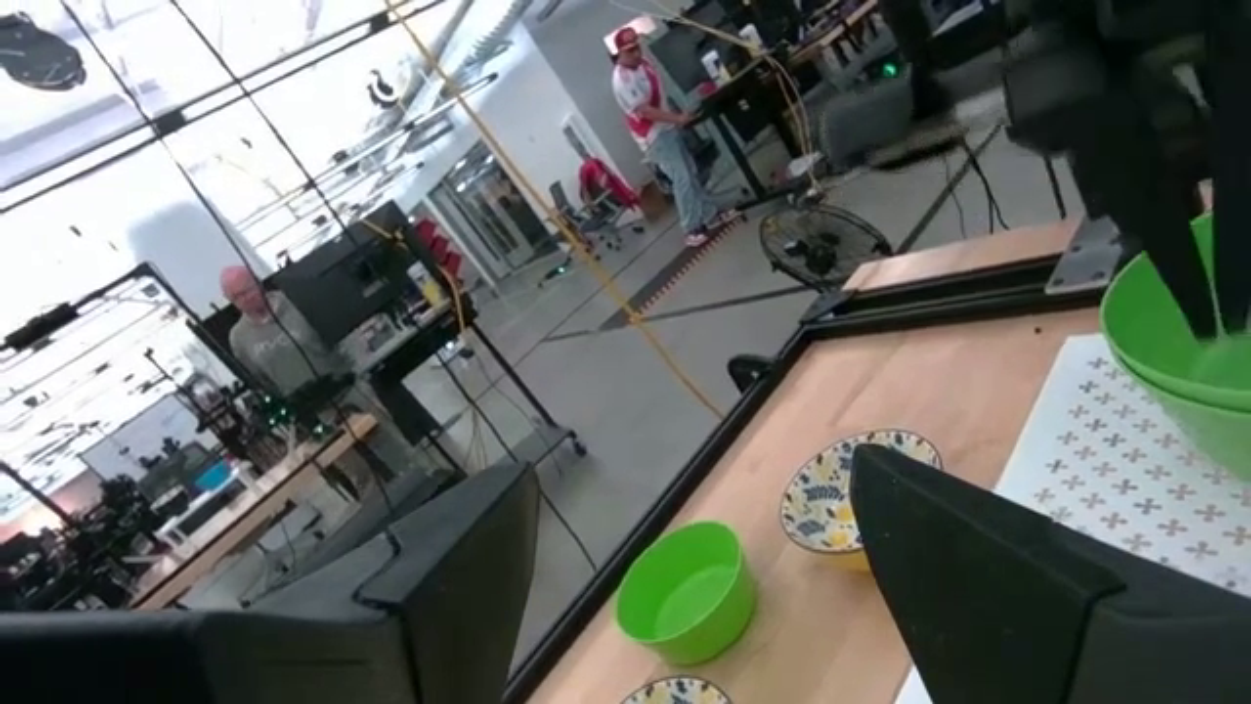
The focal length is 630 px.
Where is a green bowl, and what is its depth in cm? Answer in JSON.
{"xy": [689, 587], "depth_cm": 55.9}
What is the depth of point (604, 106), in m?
5.784
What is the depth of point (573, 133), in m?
5.824
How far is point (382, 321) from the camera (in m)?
2.847
